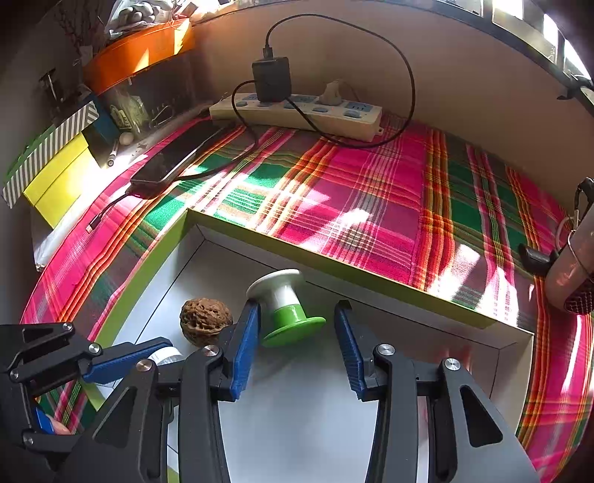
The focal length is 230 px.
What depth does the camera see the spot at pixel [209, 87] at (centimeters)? 38.6 centimeters
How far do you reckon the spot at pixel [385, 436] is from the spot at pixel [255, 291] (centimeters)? 8.9 centimeters
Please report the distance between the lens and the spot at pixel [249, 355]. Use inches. 3.4 inches
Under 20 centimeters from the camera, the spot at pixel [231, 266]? yes
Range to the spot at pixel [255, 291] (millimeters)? 114 millimeters
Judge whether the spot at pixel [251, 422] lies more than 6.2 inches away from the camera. no
